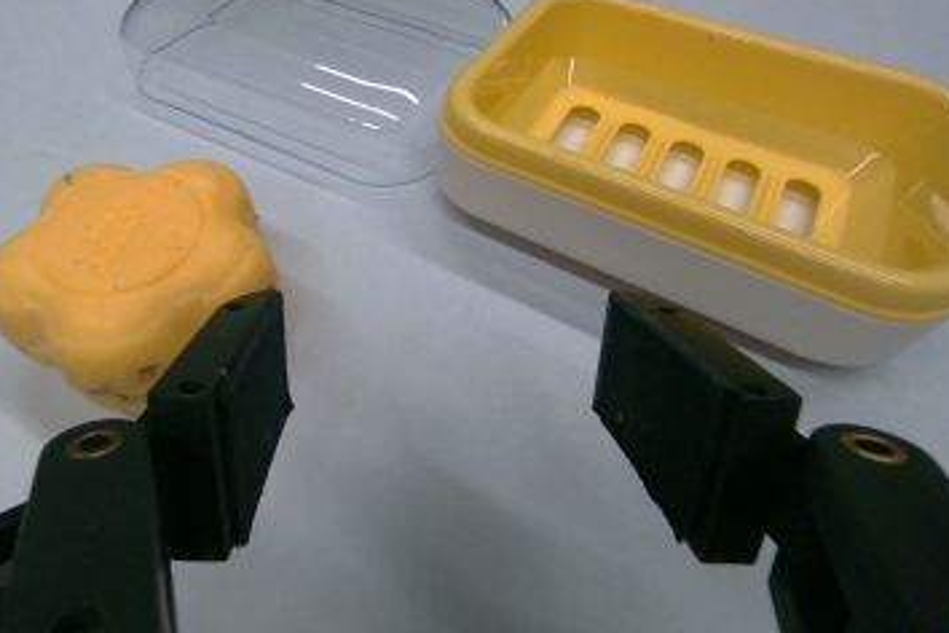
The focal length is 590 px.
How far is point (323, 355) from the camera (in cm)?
15.1
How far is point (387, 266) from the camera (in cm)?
16.9
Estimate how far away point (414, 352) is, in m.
0.152
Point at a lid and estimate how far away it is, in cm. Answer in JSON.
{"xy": [312, 68], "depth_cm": 22.9}
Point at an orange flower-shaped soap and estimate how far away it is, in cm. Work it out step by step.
Location: (140, 250)
Edge pixels: (35, 358), (229, 169)
Span in the image = √((229 − 35)² + (358 − 169)²) = 271 px
True span ≈ 6.2 cm
Distance = focal length × true span ÷ span in the image = 590 × 6.2 ÷ 271 = 13.5 cm
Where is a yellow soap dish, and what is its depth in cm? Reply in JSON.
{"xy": [722, 159], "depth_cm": 18.4}
